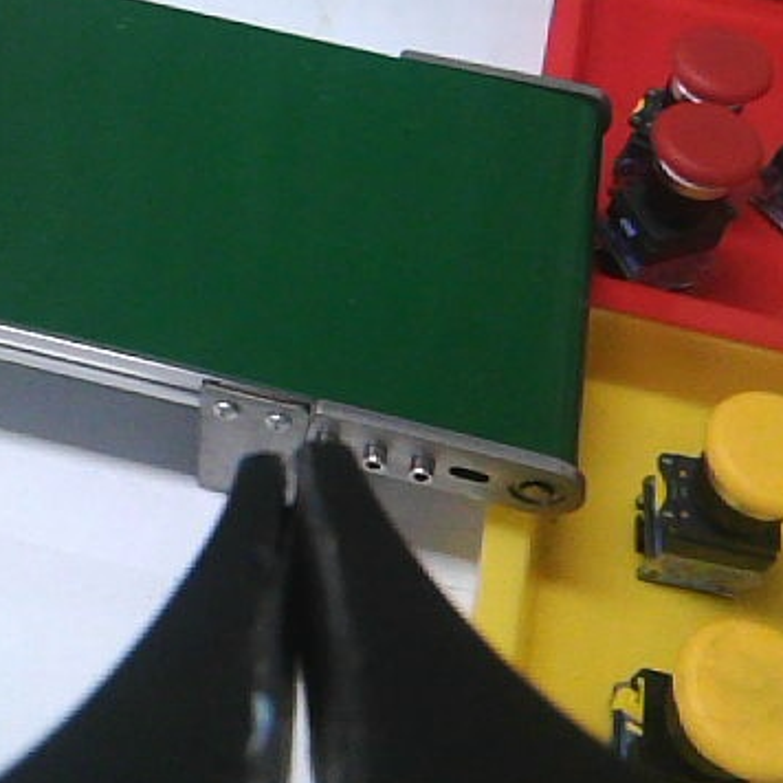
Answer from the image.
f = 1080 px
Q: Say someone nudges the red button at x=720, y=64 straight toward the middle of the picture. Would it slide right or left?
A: left
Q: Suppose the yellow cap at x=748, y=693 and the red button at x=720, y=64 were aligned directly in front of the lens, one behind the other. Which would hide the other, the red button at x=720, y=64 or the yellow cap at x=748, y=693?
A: the yellow cap
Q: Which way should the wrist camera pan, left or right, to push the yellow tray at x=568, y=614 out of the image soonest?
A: left
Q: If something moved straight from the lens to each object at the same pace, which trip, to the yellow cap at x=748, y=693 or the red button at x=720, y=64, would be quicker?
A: the yellow cap
